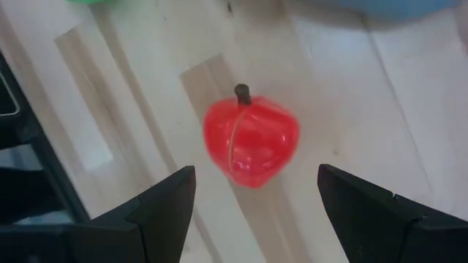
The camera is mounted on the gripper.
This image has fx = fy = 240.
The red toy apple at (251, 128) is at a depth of 127 mm.
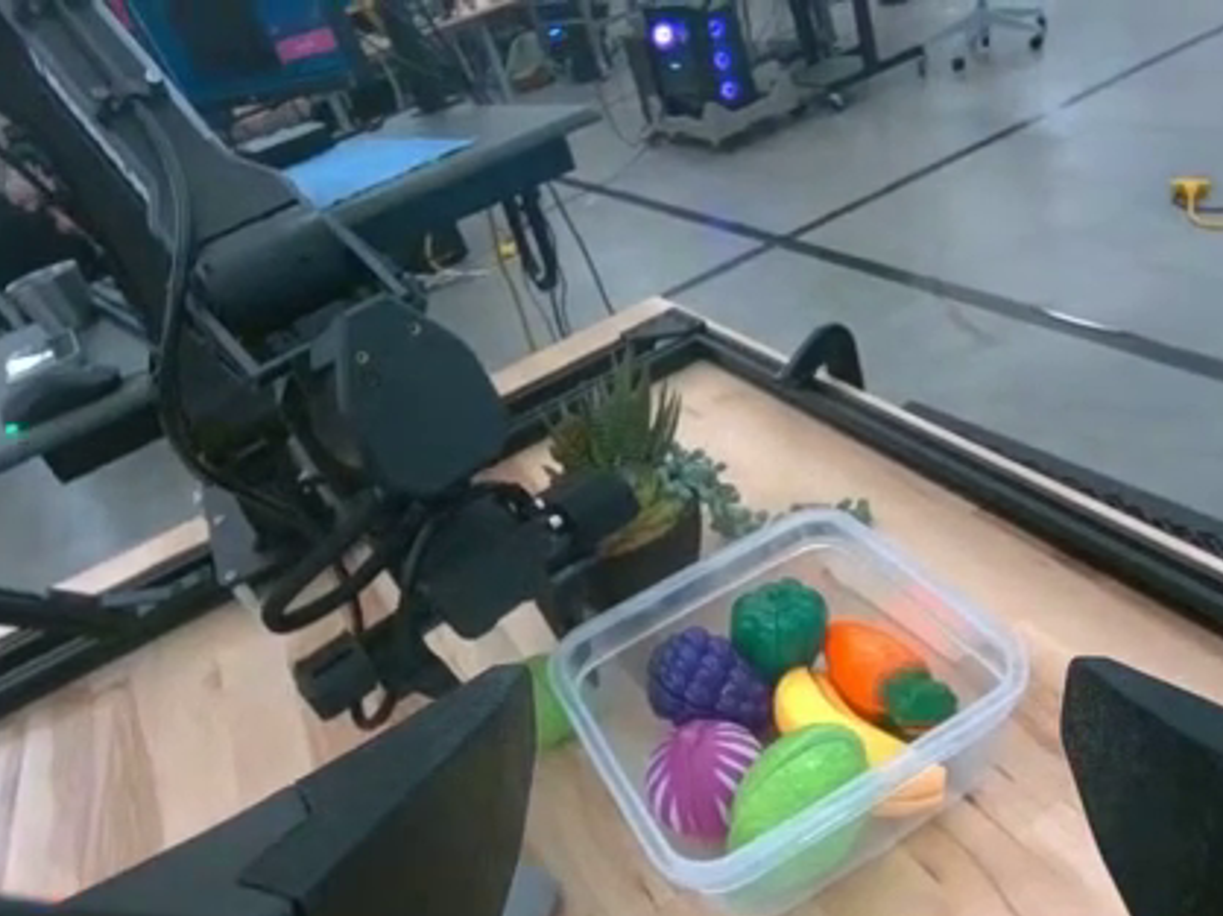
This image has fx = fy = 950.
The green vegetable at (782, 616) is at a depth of 457 mm.
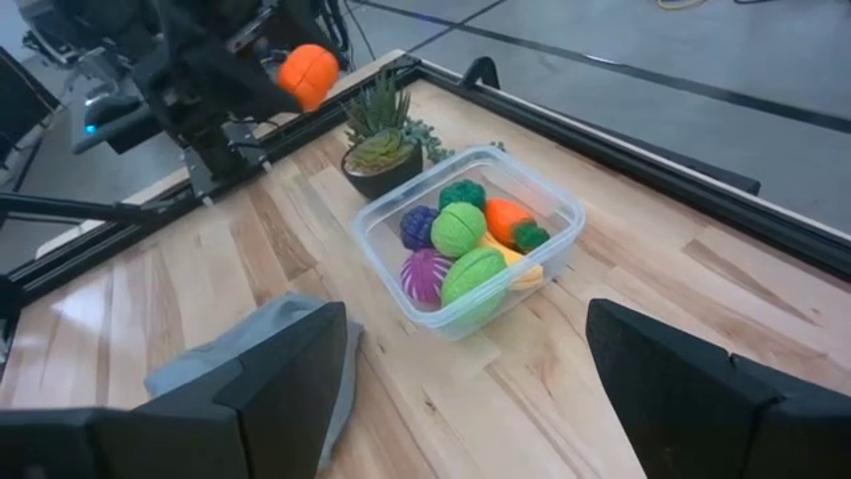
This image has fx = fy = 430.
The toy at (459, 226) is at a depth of 372 mm.
